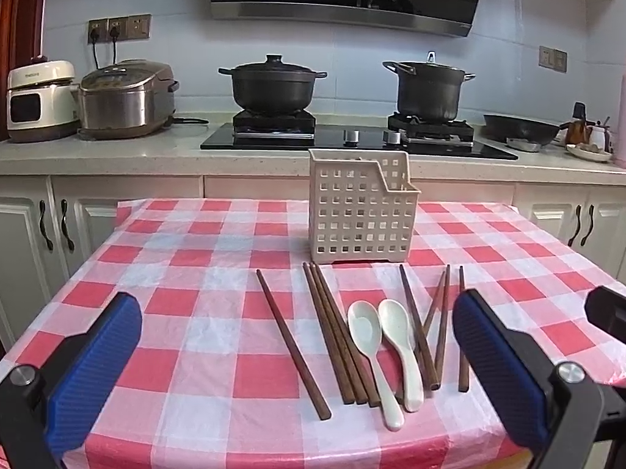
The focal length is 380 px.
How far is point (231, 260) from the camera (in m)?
0.521
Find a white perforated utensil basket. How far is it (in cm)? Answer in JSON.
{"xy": [361, 194], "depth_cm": 49.2}
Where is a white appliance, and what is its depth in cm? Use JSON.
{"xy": [43, 111], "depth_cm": 90.5}
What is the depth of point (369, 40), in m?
1.274
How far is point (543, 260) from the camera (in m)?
0.518
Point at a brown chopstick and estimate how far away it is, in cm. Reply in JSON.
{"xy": [314, 392], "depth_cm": 28.5}
